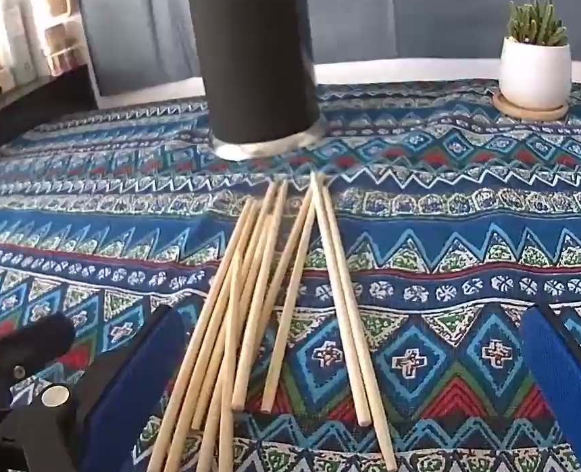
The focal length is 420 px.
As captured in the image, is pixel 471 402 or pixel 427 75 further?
pixel 427 75

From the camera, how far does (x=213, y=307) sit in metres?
0.207

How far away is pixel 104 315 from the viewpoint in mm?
219

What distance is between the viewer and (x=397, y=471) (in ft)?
0.412

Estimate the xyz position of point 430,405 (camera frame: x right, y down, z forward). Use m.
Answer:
(0.052, 0.067, 0.145)

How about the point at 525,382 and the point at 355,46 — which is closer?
the point at 525,382

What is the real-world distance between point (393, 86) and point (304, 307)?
36.3 cm

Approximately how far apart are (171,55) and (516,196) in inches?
24.25

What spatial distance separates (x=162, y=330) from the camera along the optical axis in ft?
0.346

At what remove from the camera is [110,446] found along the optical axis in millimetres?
72

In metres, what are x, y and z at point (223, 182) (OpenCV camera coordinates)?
(-0.054, -0.042, 0.327)

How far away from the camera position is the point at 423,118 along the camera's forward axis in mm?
378

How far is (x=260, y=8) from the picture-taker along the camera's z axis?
0.962ft

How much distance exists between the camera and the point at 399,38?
53.9 cm

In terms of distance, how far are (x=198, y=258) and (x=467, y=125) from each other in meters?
0.259

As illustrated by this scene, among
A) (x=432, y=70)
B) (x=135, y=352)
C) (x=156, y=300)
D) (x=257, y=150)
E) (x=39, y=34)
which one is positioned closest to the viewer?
(x=135, y=352)

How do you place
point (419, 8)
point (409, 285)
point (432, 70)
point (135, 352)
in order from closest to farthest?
point (135, 352), point (409, 285), point (419, 8), point (432, 70)

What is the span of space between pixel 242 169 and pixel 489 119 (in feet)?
0.776

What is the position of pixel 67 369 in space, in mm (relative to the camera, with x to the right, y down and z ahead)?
(-117, 71, 186)

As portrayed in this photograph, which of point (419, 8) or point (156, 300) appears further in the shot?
point (419, 8)

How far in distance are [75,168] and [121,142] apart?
71 mm

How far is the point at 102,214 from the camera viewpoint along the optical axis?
317 millimetres

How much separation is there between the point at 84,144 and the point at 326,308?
434mm
